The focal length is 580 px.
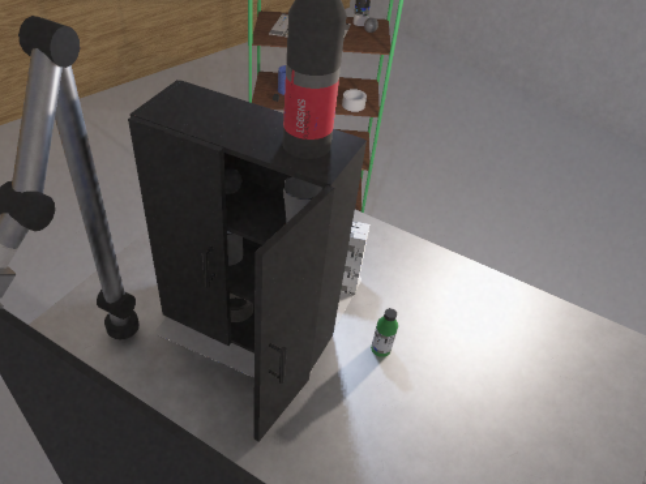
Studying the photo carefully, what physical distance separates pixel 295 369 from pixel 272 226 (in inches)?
12.55

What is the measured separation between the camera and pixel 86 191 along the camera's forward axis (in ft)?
3.671

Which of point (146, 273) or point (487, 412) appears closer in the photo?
point (487, 412)

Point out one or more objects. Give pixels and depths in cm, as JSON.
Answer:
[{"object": "bottle", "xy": [313, 63], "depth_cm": 92.2}]

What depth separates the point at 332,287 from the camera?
127.8 centimetres

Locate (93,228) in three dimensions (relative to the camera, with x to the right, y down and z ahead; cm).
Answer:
(-48.1, -2.8, 118.3)

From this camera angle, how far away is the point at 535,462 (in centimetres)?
128.3

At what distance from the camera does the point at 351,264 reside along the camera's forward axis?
1.523 meters

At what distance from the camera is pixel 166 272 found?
134.8 cm

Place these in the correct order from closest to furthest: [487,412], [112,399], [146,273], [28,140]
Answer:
[28,140], [112,399], [487,412], [146,273]

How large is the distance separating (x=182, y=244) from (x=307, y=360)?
15.01 inches

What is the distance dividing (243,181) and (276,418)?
21.04 inches

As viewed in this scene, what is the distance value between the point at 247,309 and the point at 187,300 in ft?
0.527

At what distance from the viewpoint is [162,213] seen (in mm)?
1218

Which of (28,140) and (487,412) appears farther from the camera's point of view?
(487,412)

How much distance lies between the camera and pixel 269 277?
2.982ft

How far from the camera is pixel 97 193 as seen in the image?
3.738ft

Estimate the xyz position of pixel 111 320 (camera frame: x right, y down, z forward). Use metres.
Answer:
(-0.527, 0.194, 1.395)
